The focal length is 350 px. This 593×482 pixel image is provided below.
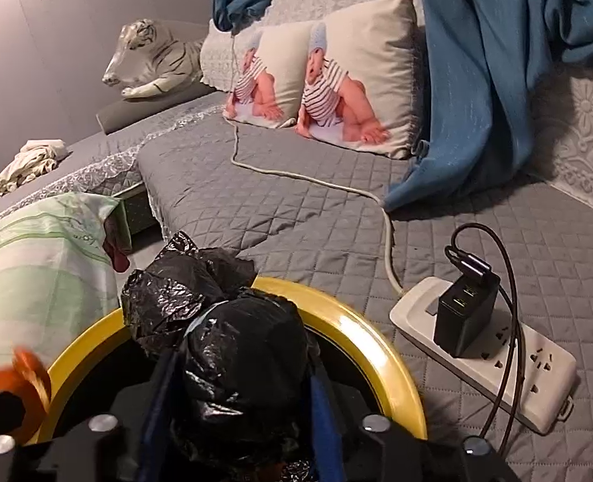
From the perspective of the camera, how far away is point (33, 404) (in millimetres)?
118

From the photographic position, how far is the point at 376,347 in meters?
0.211

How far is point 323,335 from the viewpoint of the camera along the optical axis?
0.808 ft

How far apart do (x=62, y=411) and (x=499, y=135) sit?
71.2cm

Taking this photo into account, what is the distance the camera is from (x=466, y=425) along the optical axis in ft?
0.789

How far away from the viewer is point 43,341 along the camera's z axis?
27.1cm

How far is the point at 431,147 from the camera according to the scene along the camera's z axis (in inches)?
22.42

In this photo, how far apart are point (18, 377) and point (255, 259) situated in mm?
380

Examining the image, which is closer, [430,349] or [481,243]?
[430,349]

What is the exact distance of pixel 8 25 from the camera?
131.9 cm

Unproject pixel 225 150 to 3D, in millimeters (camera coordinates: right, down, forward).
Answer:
(-185, -244, 908)

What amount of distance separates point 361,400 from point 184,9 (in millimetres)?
2529

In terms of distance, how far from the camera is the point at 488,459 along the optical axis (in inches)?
2.40

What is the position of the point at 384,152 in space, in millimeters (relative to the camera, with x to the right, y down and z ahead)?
(191, -189, 718)

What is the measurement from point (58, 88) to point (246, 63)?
1.475 meters

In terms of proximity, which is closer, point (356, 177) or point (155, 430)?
point (155, 430)

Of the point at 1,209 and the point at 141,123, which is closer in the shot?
the point at 1,209

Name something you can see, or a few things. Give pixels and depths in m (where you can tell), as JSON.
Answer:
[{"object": "crumpled black plastic bag", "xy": [241, 347], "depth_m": 0.101}, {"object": "white power strip", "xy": [552, 381]}]
